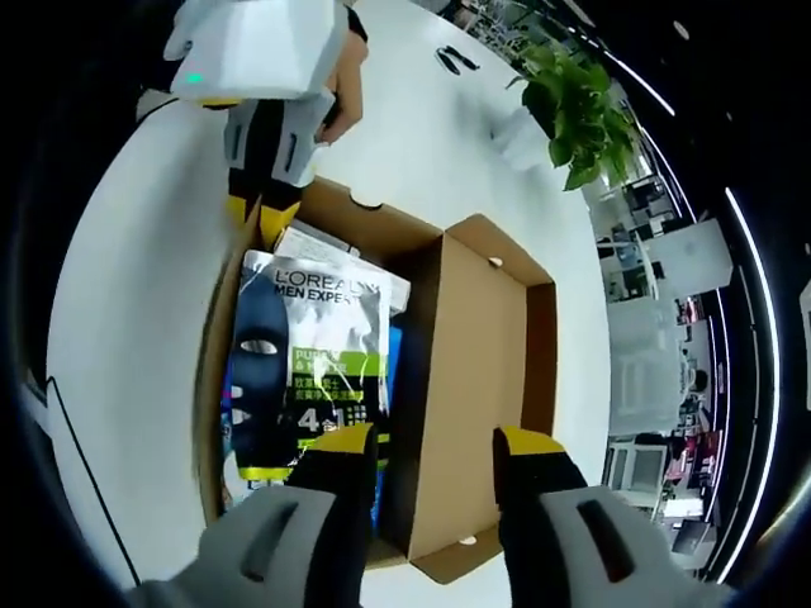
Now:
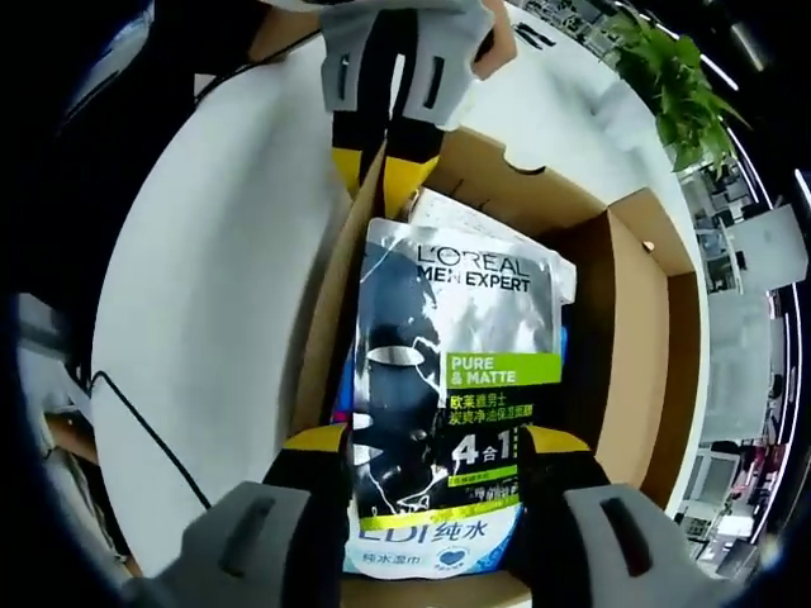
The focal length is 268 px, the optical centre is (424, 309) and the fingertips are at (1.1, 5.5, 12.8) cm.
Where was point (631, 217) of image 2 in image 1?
[469, 238]
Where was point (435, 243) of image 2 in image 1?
[289, 269]
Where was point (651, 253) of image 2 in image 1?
[501, 268]
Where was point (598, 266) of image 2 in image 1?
[429, 282]
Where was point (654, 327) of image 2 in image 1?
[502, 331]
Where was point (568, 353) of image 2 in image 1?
[401, 351]
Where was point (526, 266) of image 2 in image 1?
[357, 285]
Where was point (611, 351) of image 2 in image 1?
[431, 351]
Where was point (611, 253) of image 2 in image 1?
[439, 271]
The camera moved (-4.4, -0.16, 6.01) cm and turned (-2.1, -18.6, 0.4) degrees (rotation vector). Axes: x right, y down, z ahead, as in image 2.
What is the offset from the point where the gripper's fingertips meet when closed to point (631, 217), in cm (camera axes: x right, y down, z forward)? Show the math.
In image 1: (469, 238)
Lens distortion: too large to triangulate
Depth by eye ~ 15.5 cm
Right of the camera ~ 16.3 cm
Down from the camera ~ -7.3 cm
From the fingertips = (right, down, depth) - fingertips = (16.3, -7.3, 15.5) - (1.1, 5.5, 12.8) = (15.2, -12.8, 2.7) cm
Would closing now pinch that exact spot? no
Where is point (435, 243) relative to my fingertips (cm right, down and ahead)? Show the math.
In image 1: (289, 269)
Lens distortion: too large to triangulate
Depth by eye ~ 13.6 cm
Right of the camera = (x - centre x) * depth / focal length = (435 - 424) * 13.6 / 268 = 0.6 cm
Down from the camera = (y - centre y) * depth / focal length = (243 - 309) * 13.6 / 268 = -3.3 cm
From the fingertips = (right, down, depth) - fingertips = (0.6, -3.3, 13.6) - (1.1, 5.5, 12.8) = (-0.5, -8.8, 0.8) cm
Would closing now pinch that exact spot? no
